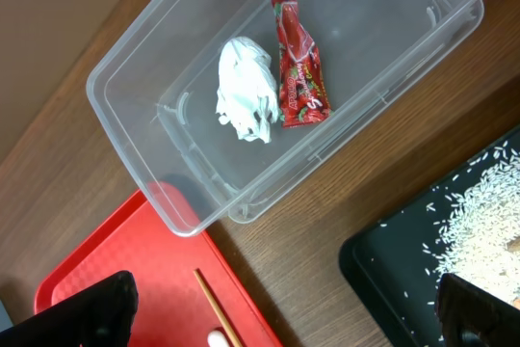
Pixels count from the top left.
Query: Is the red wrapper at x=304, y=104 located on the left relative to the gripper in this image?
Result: No.
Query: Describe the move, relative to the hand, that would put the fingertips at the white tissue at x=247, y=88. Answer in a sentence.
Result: Relative to the jaws and in their own frame, the white tissue at x=247, y=88 is 1.6 inches left, 0.7 inches up and 10.0 inches forward.
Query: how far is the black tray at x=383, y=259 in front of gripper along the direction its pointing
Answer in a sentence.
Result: The black tray at x=383, y=259 lies ahead of the gripper tips, along the gripper axis, by 6.7 inches.
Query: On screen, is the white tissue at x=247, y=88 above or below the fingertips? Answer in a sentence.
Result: In the photo, the white tissue at x=247, y=88 is above the fingertips.
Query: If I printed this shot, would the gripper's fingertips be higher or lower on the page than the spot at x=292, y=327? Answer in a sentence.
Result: In the shot, the gripper's fingertips appear higher than the spot at x=292, y=327.
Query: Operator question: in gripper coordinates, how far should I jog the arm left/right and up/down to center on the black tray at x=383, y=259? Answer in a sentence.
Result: Aligning the claw with the black tray at x=383, y=259 in the gripper frame takes 3.7 inches right and 5.2 inches down.
